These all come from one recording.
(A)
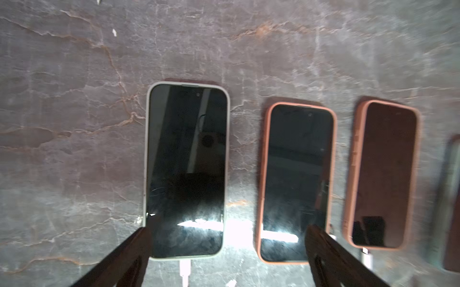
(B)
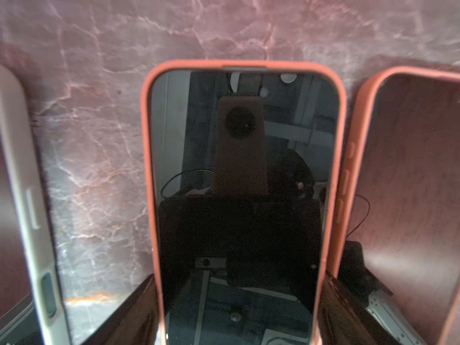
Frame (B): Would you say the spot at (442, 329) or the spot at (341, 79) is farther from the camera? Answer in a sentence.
The spot at (442, 329) lies farther out.
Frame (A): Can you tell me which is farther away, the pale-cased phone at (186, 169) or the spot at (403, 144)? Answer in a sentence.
The spot at (403, 144) is the farther one.
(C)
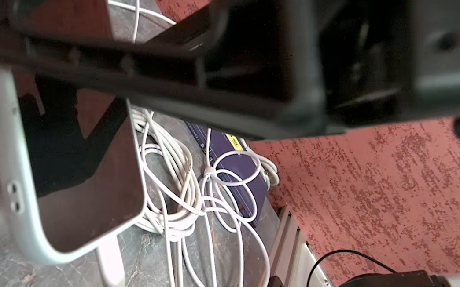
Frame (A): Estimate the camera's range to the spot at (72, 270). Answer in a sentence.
It's roughly 0.143 m from the lens.
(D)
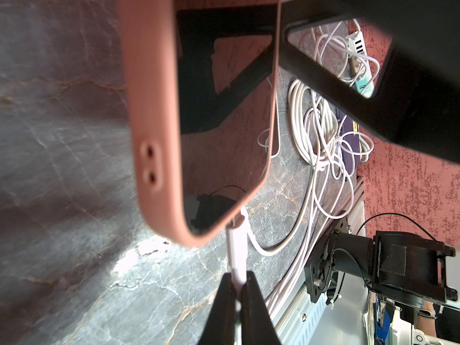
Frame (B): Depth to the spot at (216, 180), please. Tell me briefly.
Roughly 0.083 m.
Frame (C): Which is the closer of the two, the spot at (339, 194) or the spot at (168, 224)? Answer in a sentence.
The spot at (168, 224) is nearer.
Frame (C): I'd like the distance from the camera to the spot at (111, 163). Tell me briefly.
Depth: 0.123 m.
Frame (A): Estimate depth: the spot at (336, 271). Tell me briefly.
Estimated at 0.069 m.
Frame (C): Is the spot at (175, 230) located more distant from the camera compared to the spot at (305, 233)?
no
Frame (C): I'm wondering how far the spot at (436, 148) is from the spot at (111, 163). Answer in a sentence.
I get 0.538 m.
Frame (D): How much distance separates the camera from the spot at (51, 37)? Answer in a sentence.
It's roughly 0.096 m from the lens.
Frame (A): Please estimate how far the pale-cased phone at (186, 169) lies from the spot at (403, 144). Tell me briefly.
About 0.243 m.
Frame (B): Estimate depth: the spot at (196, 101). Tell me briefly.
0.080 m.
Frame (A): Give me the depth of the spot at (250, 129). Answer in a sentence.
Its depth is about 0.167 m.
